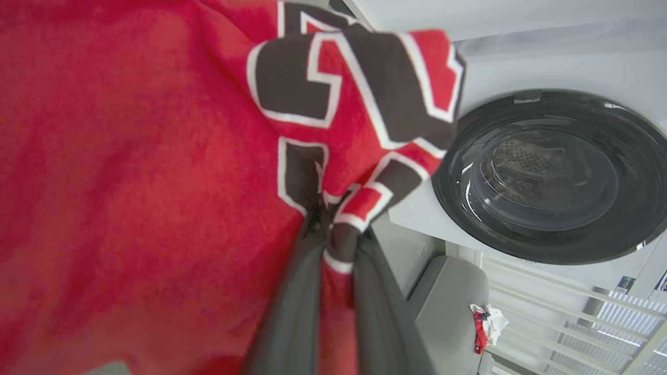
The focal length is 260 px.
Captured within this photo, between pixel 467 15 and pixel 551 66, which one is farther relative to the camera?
pixel 467 15

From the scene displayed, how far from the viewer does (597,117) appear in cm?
45.7

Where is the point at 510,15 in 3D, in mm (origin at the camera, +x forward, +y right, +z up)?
(547, 395, 374)

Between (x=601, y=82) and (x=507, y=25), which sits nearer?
(x=601, y=82)

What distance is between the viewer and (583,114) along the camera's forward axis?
0.470 m

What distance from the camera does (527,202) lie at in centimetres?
61.9

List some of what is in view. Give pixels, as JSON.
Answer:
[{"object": "dark round door", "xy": [553, 177]}, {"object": "garment", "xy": [130, 182]}]

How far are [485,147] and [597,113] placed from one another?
20.3 cm

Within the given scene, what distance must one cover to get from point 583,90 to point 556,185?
205mm

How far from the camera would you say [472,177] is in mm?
661

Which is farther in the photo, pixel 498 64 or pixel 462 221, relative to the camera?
pixel 462 221

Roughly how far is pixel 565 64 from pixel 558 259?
0.425 m

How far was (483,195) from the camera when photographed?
2.192ft

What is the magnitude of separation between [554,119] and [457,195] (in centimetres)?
26.5

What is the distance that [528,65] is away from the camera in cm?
51.0

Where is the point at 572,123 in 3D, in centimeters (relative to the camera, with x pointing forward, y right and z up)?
(48.7, 47.5, 12.1)

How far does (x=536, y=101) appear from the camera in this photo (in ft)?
1.661

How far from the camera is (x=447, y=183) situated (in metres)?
0.672
